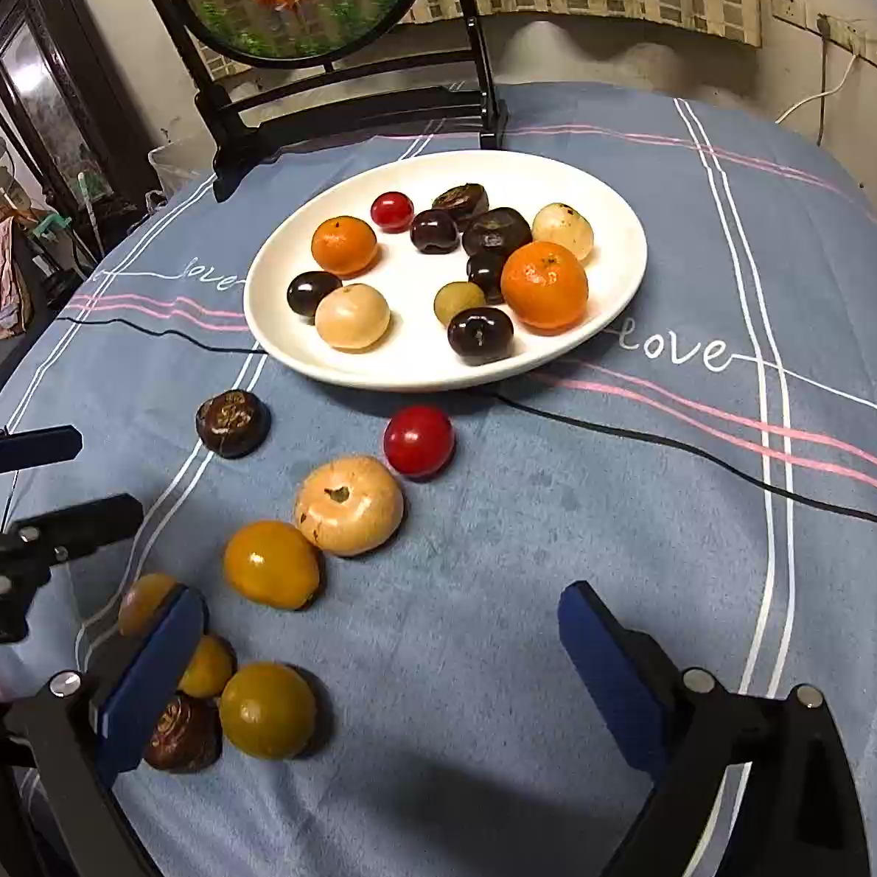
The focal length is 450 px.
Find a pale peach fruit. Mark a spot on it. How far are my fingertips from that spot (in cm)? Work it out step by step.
Where the fingertips would meet: pixel (387, 586), depth ≈ 12.9 cm
Pale peach fruit: pixel (348, 505), depth ≈ 18.4 cm
Forward = object depth - fingertip depth = 18.4 - 12.9 = 5.5 cm
Right of the fingertips ≈ -1.5 cm
Down from the fingertips ≈ -1.8 cm
Straight-line distance = √(forward² + right² + down²) = √(5.5² + (-1.5)² + (-1.8)²) = 6.0 cm
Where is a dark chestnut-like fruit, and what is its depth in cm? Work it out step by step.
Position in the image: (232, 423)
Edges: (207, 449), (257, 398)
Apparent size = √((257 - 207)² + (449 - 398)²) = 71 px
Physical size ≈ 4.1 cm
Depth = focal length × physical size / apparent size = 450 × 4.1 / 71 = 26.0 cm
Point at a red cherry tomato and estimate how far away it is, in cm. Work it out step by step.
Position in the image: (419, 441)
Edges: (392, 469), (446, 415)
Apparent size = √((446 - 392)² + (469 - 415)²) = 76 px
Physical size ≈ 3.3 cm
Depth = focal length × physical size / apparent size = 450 × 3.3 / 76 = 19.5 cm
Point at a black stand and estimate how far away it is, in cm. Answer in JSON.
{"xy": [360, 105], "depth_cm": 40.4}
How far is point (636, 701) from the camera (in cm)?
6.8
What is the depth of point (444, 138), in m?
0.41
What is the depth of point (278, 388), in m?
0.27
